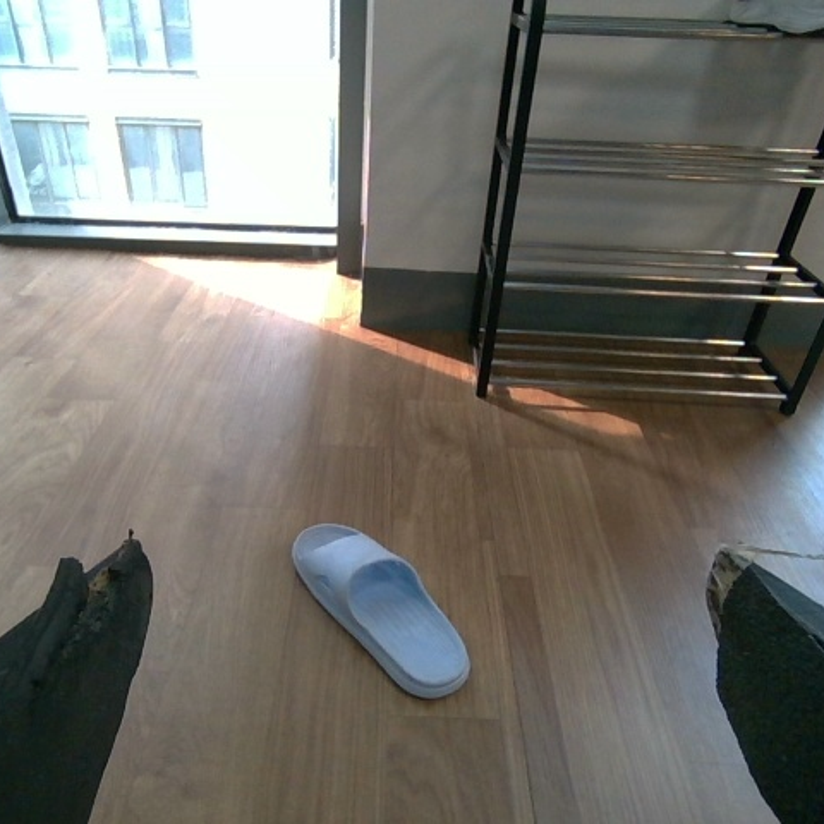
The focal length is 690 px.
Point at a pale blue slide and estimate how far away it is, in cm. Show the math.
Location: (371, 591)
Edge pixels: (354, 634), (416, 575)
Apparent size = sqrt((416 - 354)**2 + (634 - 575)**2) = 86 px
Real size ~ 9.2 cm
Depth = focal length * real size / apparent size = 690 * 9.2 / 86 = 73.8 cm
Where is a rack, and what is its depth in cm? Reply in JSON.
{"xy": [727, 368], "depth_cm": 120.6}
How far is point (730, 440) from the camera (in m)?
1.00
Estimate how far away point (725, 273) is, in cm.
122.5
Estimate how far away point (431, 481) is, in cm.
89.8
